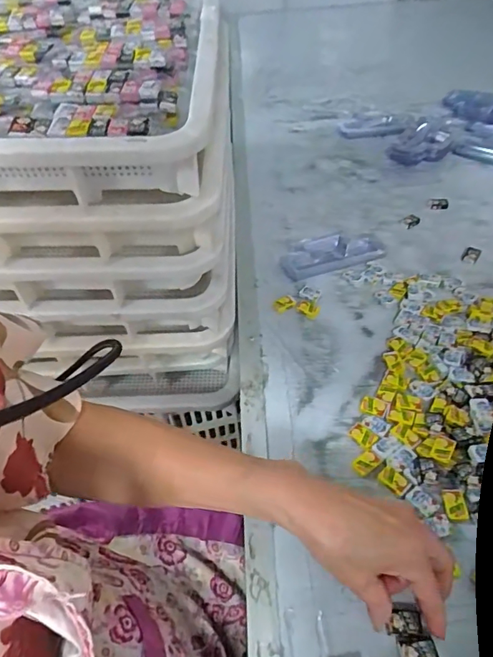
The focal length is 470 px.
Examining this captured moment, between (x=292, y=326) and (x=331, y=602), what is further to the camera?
(x=292, y=326)

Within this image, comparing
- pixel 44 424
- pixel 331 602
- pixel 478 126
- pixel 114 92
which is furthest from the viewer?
pixel 478 126

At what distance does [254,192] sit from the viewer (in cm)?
79.1

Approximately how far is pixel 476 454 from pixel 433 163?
54.5 cm

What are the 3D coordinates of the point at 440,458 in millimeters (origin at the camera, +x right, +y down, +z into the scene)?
(178, 119, 428)

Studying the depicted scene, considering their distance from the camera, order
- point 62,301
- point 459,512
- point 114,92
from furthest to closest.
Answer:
point 62,301
point 114,92
point 459,512

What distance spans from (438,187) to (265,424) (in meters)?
0.506

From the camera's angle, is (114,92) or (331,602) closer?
(331,602)

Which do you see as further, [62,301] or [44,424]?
[62,301]

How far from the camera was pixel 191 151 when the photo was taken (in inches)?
15.18

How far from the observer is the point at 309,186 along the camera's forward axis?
31.48 inches

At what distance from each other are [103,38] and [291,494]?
0.518m

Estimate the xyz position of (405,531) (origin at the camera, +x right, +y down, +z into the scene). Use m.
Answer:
(0.109, 0.139, 0.319)

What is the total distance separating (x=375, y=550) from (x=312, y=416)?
0.592 feet

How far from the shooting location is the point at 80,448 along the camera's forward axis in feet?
1.112

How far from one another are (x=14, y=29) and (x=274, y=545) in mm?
644

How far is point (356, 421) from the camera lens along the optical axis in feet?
1.548

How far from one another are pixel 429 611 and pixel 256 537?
0.466ft

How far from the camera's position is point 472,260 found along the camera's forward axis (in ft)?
2.054

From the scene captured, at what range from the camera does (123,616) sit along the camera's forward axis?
1.056 feet

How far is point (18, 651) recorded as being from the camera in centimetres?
20.1

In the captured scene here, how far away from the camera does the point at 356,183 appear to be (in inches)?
31.19

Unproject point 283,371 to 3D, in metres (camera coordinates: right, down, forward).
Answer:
(0.040, 0.048, 0.520)
